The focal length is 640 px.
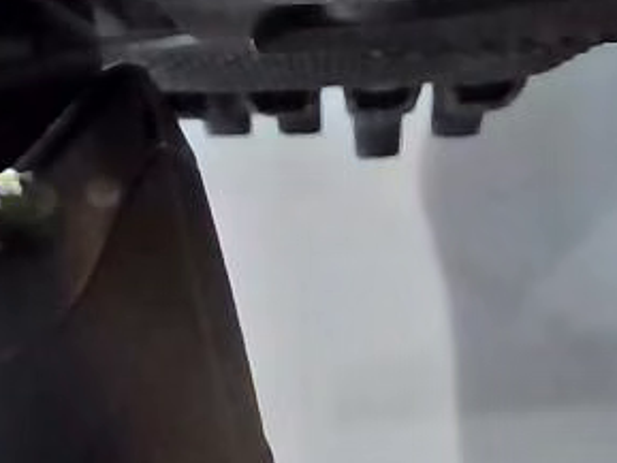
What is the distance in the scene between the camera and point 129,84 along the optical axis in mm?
73

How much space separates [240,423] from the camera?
83 millimetres

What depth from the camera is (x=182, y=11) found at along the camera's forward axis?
6.4 cm

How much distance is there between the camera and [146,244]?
0.071 metres

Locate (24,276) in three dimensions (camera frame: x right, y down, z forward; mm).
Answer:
(-26, 4, 58)

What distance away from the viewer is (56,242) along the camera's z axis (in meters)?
0.061

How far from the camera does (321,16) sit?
0.068m

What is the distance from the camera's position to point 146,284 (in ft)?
0.227

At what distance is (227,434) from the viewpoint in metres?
0.080

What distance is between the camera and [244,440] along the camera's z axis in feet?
0.275

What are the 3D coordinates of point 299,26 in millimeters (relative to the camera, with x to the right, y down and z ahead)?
(-1, -23, 70)
